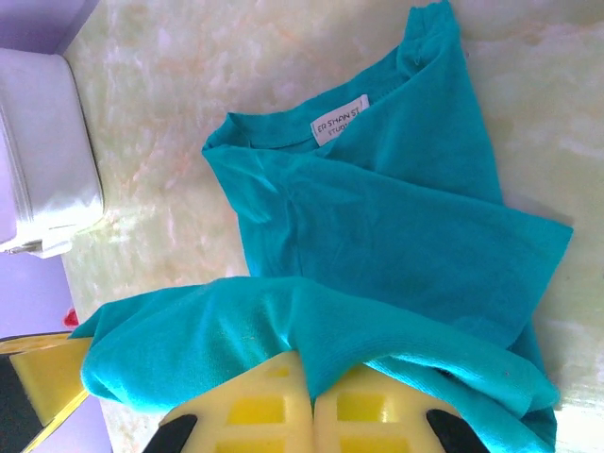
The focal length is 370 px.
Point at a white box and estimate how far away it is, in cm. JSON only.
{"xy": [51, 195], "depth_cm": 42.6}
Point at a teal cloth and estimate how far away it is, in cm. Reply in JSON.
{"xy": [166, 344], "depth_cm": 13.8}
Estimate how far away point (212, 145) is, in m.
0.28
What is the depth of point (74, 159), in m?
0.45
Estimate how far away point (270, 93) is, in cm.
25.6
